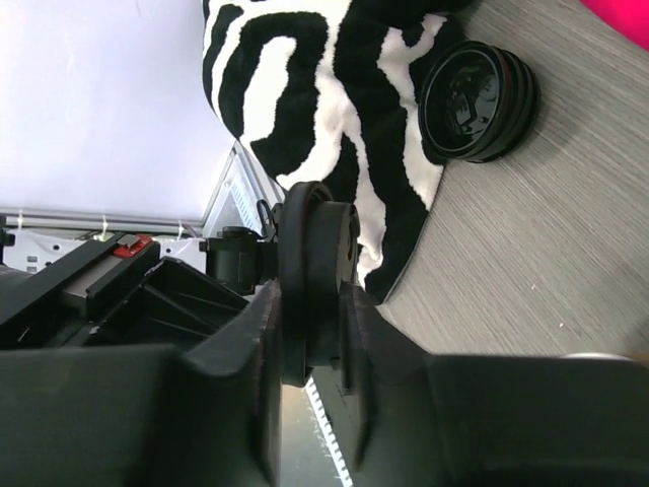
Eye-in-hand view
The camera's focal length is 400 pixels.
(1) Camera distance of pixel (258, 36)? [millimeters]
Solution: 365 millimeters
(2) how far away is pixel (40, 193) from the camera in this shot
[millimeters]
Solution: 680 millimeters
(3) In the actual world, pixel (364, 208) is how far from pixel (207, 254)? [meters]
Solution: 0.206 meters
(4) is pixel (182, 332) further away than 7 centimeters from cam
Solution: yes
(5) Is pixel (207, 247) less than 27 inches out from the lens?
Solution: yes
